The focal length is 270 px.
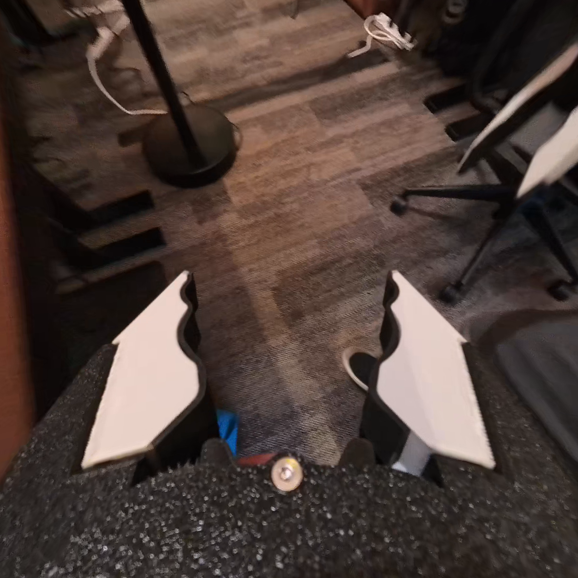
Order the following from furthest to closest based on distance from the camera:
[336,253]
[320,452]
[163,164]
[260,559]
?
[163,164] → [336,253] → [320,452] → [260,559]

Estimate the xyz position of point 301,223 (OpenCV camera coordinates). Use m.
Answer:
(0.048, -0.252, 1.076)

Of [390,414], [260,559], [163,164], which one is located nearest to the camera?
[260,559]

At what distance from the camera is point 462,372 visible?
0.075 m

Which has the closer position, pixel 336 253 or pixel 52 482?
pixel 52 482

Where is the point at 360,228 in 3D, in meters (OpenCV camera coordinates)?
(0.276, -0.233, 1.064)

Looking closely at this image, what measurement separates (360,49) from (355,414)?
67.43 inches

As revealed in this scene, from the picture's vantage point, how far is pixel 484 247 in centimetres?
87.7

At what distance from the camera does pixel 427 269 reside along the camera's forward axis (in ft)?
3.277

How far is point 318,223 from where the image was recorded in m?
1.075

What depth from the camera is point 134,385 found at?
7.2cm

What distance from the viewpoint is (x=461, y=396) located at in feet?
0.223

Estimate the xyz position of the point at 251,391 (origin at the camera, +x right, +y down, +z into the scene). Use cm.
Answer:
(-11.8, 32.6, 86.0)

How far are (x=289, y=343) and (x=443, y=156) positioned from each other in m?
1.028

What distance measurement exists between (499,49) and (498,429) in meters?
0.857

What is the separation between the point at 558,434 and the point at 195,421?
0.347 m

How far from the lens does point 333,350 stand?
2.959 ft

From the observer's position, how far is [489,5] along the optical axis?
1.135 metres

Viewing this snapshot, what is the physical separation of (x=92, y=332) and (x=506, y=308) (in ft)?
4.660

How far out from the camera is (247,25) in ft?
4.982

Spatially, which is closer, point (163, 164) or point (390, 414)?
point (390, 414)

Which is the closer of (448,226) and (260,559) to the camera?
(260,559)

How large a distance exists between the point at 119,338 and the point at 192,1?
7.448 feet
